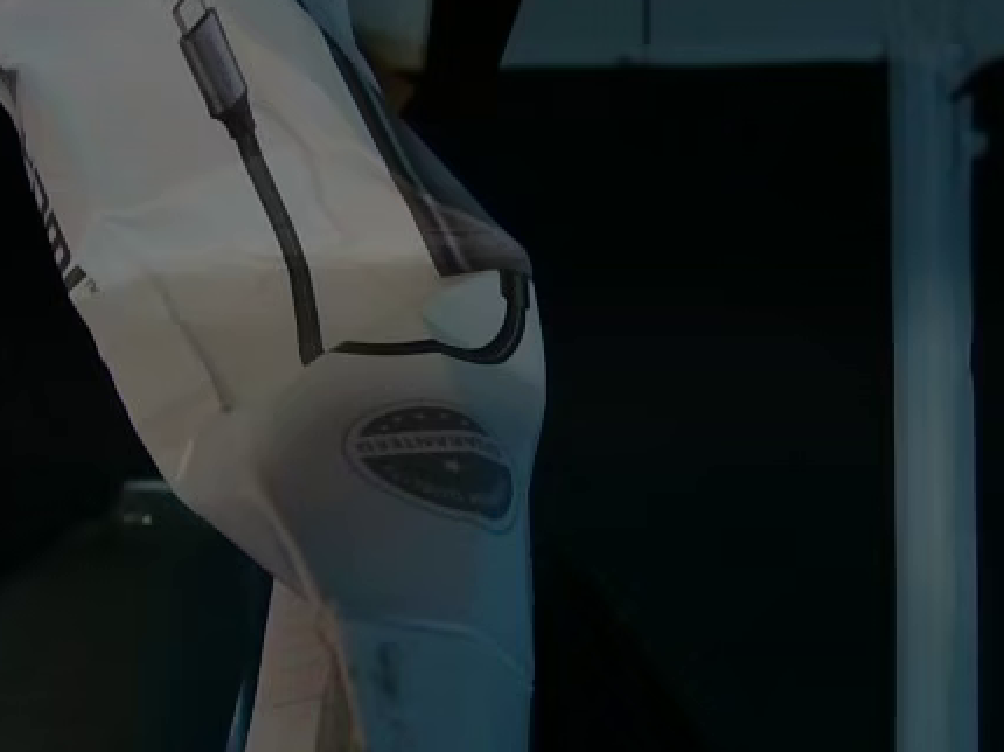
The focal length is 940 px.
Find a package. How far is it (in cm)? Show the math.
Position in the image: (307, 309)
Opposite edges: (160, 468), (530, 300)
Size in pixels = sqrt((530 - 160)**2 + (468 - 300)**2) = 406 px
True size ~ 4.5 cm
Depth = focal length * true size / size in pixels = 940 * 4.5 / 406 = 10.4 cm
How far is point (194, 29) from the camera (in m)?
0.117
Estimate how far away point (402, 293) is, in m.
0.105
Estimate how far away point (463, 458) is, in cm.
8.0
